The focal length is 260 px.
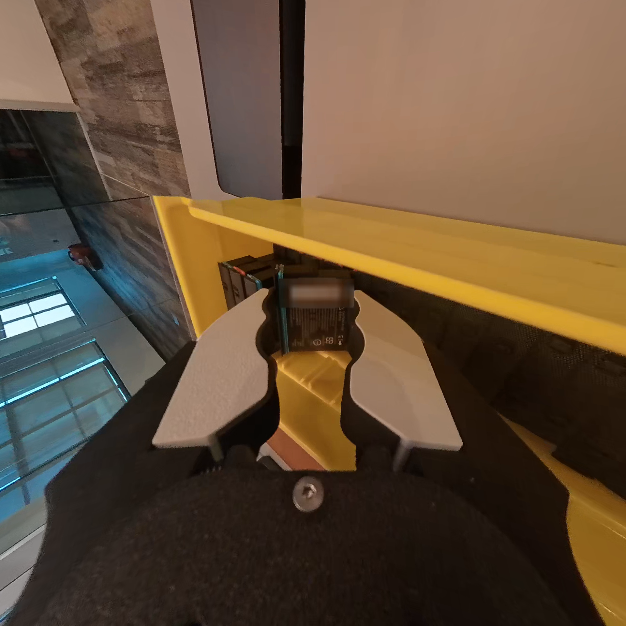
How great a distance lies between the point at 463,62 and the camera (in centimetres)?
11.0

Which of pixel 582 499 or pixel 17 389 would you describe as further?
pixel 17 389

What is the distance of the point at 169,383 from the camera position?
0.07 metres

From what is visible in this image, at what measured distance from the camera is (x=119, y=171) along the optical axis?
2.50 metres

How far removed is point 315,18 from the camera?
14.0cm

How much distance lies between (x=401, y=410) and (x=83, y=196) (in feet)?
16.70

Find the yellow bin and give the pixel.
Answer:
[406, 244]

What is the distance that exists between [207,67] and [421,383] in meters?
0.27

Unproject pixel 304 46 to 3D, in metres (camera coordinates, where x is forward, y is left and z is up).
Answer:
(0.150, 0.005, 0.152)

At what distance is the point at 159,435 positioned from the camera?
0.204 ft

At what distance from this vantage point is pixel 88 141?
2.73m

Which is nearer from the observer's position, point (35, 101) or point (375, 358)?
point (375, 358)

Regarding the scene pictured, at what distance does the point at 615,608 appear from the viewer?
0.08 meters

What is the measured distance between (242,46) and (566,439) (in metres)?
0.28

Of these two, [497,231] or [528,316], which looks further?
[497,231]

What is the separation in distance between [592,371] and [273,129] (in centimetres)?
21.9

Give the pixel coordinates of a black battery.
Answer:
(313,316)

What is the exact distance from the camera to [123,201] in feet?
9.10

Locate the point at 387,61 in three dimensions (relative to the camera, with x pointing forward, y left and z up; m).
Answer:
(0.127, -0.036, 0.122)
